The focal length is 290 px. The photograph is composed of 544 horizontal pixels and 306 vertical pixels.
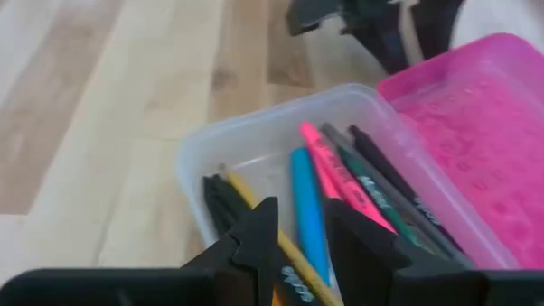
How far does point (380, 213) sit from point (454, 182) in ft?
0.25

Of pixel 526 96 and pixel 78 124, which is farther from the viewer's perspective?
pixel 526 96

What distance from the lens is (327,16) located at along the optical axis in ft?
0.74

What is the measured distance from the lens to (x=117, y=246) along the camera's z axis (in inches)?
6.19

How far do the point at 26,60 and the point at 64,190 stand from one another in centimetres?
11.9

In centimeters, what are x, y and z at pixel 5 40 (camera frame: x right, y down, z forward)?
(-20.4, -8.6, 22.6)

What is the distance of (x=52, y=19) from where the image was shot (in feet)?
0.81

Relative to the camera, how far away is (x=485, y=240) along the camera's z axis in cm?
17.3

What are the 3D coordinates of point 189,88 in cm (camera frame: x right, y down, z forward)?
(-6.2, -4.8, 22.3)

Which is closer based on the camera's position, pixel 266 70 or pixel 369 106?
pixel 369 106

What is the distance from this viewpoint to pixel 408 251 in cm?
6.5

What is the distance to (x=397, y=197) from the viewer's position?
0.559ft

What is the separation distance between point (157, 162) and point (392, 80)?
0.18 metres

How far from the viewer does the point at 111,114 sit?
0.20 m

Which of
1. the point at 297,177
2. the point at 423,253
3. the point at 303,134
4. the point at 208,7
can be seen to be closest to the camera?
the point at 423,253

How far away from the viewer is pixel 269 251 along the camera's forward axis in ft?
0.25

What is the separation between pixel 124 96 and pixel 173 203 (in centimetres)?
9.3

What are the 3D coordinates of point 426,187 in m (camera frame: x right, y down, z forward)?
(0.101, 0.022, 0.188)

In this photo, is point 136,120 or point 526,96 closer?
point 136,120

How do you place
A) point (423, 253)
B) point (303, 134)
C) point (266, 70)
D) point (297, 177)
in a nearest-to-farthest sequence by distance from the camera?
1. point (423, 253)
2. point (297, 177)
3. point (303, 134)
4. point (266, 70)

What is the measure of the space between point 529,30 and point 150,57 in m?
0.41

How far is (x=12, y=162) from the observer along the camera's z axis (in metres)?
0.18

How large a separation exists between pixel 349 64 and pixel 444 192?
13.4cm
